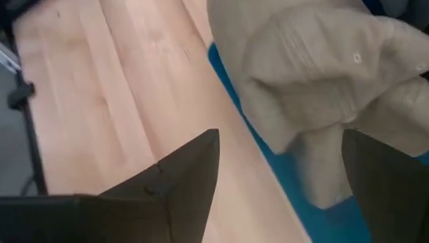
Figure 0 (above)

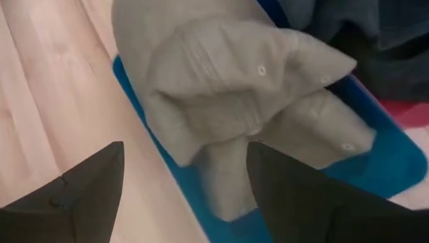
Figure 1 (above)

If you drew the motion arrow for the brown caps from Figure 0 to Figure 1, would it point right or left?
Left.

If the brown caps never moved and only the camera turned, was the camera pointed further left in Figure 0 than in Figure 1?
Yes.

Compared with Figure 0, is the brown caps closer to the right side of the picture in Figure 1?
No.

